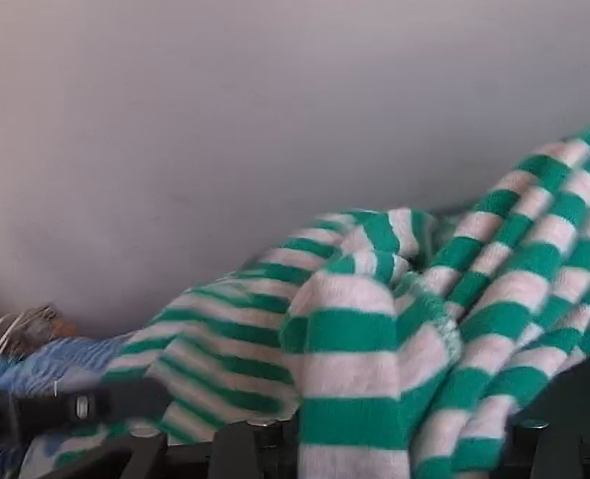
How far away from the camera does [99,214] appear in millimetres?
461

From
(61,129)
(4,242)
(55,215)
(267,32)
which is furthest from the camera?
(4,242)

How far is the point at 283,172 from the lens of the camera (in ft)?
1.057

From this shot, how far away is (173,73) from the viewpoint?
0.302m

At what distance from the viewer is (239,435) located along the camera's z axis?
90 millimetres

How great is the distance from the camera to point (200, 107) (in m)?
0.313

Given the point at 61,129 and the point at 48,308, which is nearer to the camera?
the point at 61,129

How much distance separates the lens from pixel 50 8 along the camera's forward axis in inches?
11.98

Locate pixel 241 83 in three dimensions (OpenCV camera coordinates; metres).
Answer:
(-0.032, -0.086, 0.286)

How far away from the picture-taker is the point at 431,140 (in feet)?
0.846

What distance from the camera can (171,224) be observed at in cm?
41.8

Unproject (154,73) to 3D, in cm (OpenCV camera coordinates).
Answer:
(-8.8, -10.1, 30.8)

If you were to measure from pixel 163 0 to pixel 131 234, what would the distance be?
0.240 meters

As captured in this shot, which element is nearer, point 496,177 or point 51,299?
point 496,177

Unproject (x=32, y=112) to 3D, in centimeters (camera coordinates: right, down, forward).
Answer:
(-22.1, -10.5, 39.5)

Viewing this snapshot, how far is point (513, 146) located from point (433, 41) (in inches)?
2.54

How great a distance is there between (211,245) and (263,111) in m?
0.149

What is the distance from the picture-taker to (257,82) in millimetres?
280

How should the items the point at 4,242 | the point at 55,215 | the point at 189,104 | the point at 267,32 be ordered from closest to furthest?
the point at 267,32 → the point at 189,104 → the point at 55,215 → the point at 4,242

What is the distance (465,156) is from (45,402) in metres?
0.220

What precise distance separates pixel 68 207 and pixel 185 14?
277 millimetres

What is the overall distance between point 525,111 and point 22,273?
681mm

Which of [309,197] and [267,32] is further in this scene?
[309,197]
